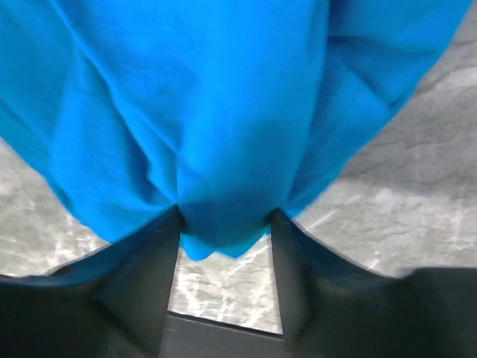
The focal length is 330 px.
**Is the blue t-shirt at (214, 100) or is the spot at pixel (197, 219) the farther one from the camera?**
The spot at pixel (197, 219).

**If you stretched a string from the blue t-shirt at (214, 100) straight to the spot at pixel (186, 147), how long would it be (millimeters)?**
~23 mm.

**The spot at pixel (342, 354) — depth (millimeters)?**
~61 mm.

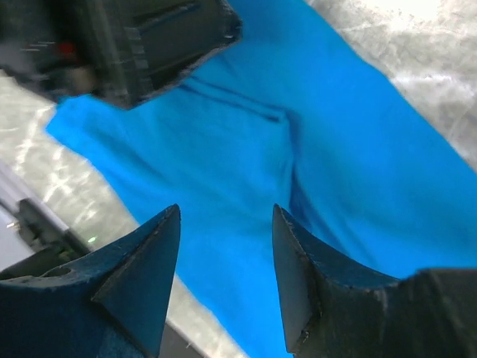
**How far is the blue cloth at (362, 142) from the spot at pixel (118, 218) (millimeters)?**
~245 mm.

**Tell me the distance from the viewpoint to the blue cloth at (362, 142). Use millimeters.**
~178 mm.

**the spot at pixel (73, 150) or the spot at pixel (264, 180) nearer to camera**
The spot at pixel (264, 180).

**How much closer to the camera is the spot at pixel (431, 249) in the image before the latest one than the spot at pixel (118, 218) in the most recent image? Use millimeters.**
150 mm.

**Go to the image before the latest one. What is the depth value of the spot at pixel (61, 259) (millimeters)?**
~288 mm.

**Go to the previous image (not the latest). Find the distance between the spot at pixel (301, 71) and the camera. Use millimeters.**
~110 mm.

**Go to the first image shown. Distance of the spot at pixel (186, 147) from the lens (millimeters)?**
~128 mm.

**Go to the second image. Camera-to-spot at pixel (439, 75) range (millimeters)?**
~155 mm.

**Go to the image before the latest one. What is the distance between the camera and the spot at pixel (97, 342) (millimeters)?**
~67 mm.

